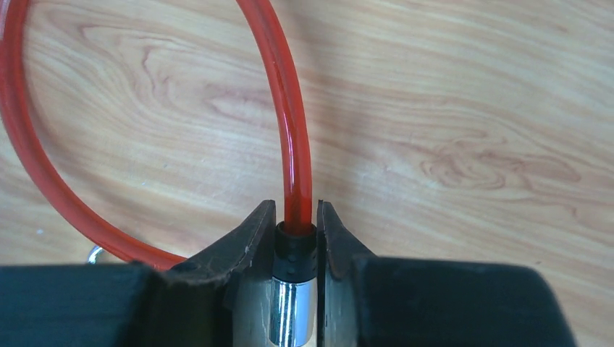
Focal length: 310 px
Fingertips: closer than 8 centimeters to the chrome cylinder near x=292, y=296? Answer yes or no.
Yes.

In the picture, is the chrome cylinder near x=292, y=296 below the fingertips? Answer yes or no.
Yes.

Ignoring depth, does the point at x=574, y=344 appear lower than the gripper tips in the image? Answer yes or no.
Yes.

